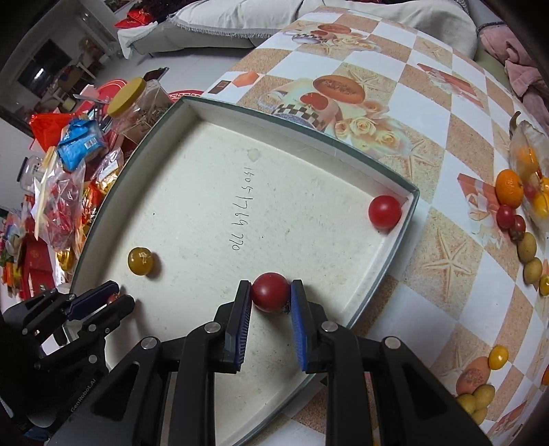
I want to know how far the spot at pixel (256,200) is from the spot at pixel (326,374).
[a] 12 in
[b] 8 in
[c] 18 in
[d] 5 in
d
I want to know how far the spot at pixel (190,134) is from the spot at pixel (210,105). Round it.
2 in
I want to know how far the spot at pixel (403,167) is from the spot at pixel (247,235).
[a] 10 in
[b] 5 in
b
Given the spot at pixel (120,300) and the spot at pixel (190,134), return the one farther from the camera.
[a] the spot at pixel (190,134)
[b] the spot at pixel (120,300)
a
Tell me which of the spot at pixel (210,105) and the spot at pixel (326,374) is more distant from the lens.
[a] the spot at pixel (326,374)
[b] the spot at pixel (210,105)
b
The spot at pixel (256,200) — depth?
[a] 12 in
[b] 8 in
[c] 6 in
c
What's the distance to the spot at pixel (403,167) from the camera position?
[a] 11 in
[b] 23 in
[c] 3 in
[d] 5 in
d
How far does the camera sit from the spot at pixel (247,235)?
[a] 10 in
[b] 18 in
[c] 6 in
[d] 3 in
c
